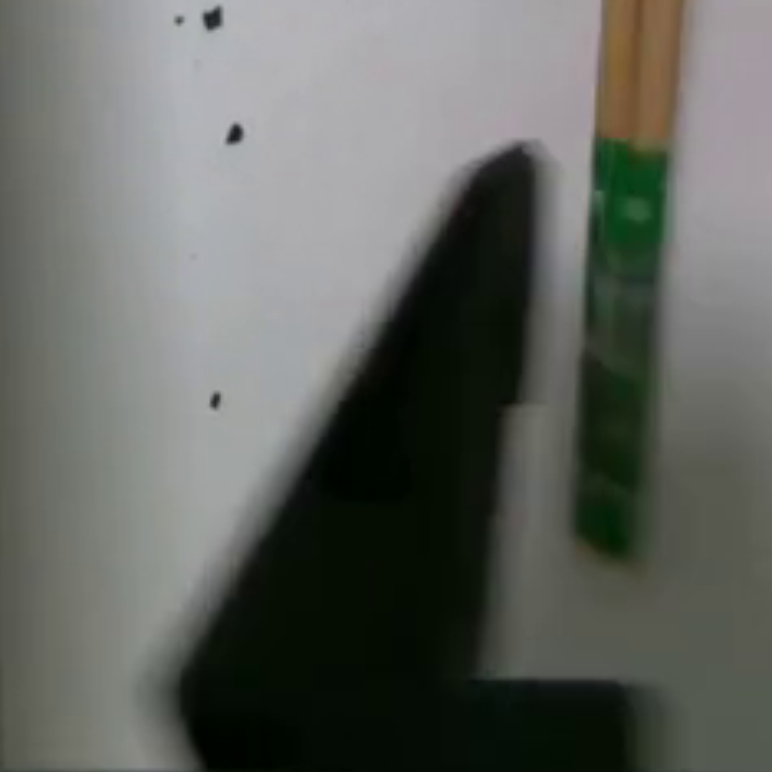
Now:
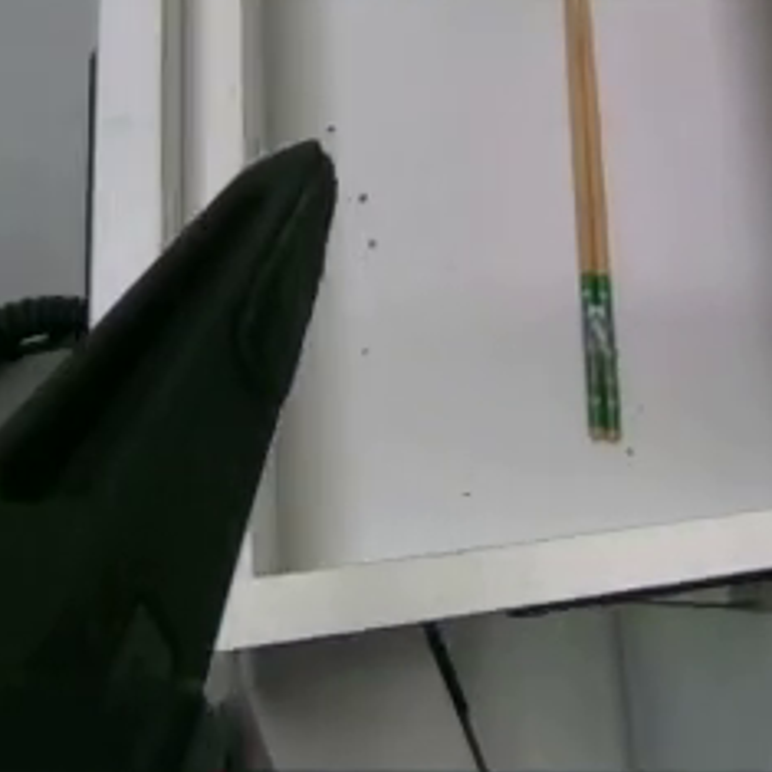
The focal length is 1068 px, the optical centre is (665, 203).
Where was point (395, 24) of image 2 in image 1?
out of view
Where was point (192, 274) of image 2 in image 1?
on the gripper
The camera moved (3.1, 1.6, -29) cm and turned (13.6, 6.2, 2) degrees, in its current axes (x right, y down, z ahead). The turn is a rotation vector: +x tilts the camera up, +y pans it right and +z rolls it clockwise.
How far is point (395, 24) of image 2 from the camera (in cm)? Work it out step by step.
In image 1: out of view, so can't triangulate
Depth: about 50.7 cm
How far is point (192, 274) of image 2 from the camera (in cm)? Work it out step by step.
In image 1: it moves with the camera, so can't triangulate
Depth: about 9.4 cm
